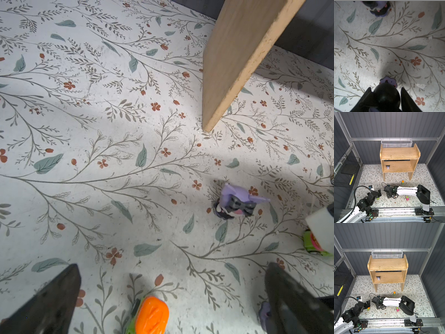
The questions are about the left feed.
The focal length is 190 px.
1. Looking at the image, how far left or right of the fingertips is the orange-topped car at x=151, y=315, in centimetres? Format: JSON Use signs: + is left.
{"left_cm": 1.7}
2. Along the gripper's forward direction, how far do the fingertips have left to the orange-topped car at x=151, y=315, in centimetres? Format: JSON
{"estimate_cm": 2.7}
